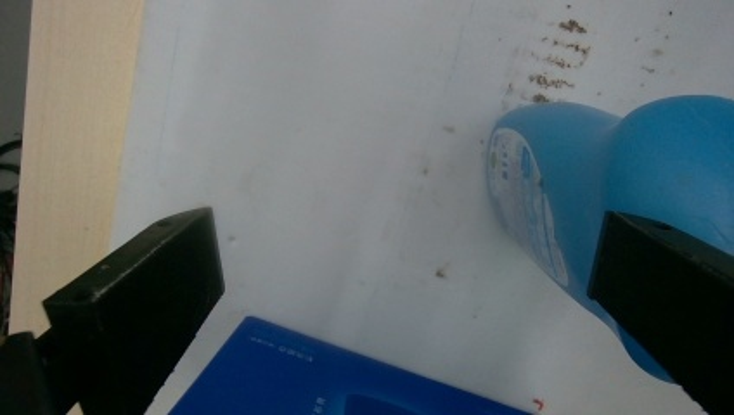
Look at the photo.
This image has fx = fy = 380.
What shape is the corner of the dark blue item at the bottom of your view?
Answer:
Slightly rounded corner
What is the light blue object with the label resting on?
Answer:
A whitish, stained surface
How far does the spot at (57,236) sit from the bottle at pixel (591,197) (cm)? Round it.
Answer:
38 centimetres
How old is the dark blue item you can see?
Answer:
I can't tell its age from this photo.
